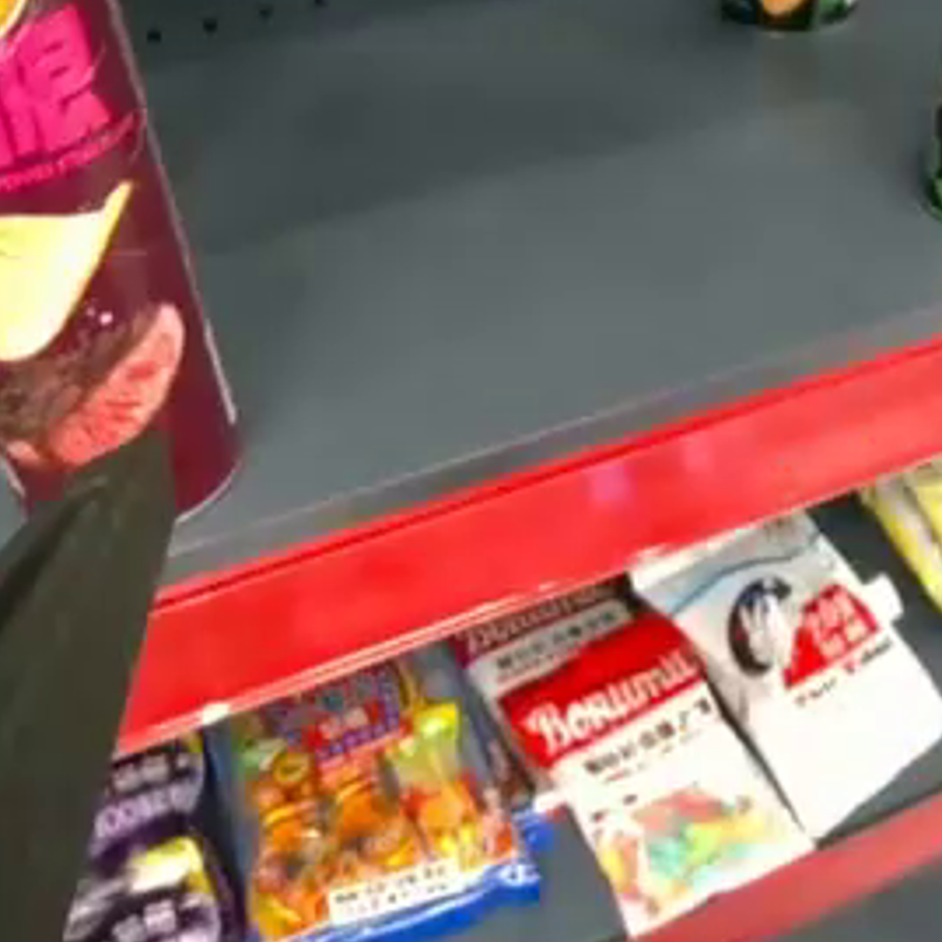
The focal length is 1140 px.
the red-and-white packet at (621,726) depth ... 69.0 centimeters
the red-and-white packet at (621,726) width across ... 10.9 centimeters
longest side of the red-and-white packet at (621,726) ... 16.5 centimeters
